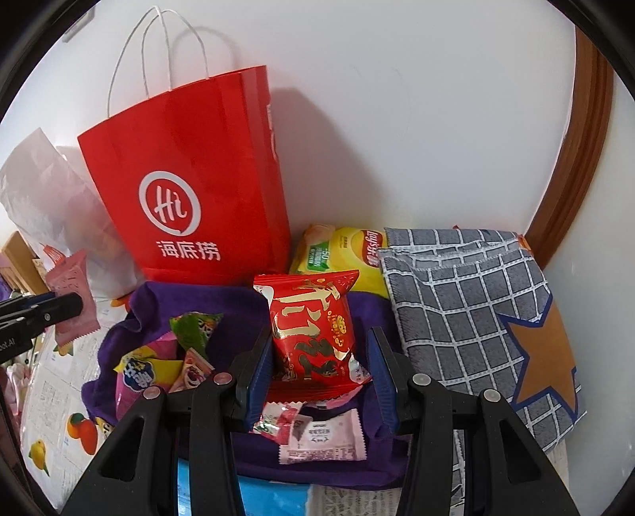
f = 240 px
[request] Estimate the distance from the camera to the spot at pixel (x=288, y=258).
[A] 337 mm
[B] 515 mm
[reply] [A] 337 mm
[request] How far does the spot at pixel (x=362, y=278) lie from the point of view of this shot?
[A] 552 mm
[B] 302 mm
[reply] [B] 302 mm
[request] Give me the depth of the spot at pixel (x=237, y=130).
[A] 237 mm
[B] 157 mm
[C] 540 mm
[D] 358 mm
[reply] [B] 157 mm
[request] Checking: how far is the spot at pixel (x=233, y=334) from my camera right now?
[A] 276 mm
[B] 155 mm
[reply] [A] 276 mm
